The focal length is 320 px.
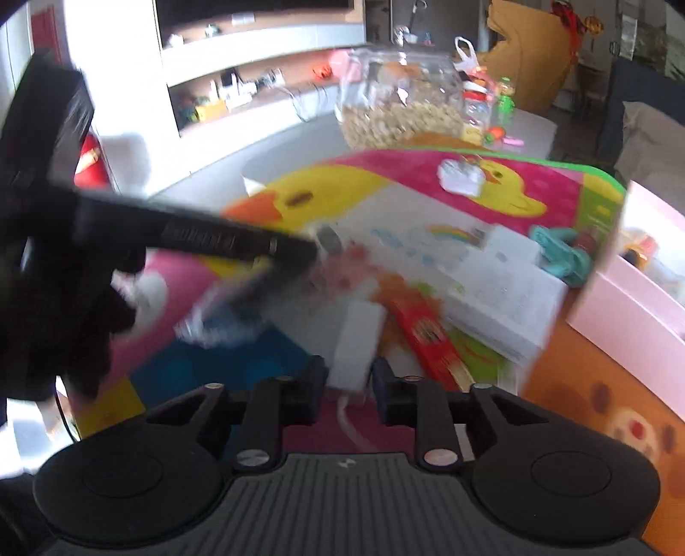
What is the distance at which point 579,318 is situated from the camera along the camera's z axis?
0.180m

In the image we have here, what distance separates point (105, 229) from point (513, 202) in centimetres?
34.9

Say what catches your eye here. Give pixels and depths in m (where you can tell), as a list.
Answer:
- small white block [357,342]
- red packet [430,337]: 0.182 m

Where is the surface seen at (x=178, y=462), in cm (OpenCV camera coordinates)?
(-3.3, 3.4, 4.9)

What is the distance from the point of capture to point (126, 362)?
0.183 meters

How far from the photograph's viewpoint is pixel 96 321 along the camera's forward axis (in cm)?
11.4

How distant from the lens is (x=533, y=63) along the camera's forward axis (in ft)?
4.067

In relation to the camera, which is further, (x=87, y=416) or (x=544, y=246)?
(x=544, y=246)

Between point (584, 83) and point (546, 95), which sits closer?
point (546, 95)

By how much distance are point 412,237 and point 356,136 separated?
16.47 inches

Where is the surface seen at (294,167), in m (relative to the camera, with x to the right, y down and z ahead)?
(-0.113, -0.261, 0.653)

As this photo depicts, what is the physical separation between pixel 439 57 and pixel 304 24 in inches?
75.51

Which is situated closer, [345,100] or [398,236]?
[398,236]

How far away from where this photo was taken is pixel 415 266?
23.4 centimetres

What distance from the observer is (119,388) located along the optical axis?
169 mm

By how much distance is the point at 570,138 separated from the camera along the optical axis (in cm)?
196.7

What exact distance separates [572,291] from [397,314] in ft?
0.494

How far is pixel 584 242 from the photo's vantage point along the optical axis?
8.92 inches
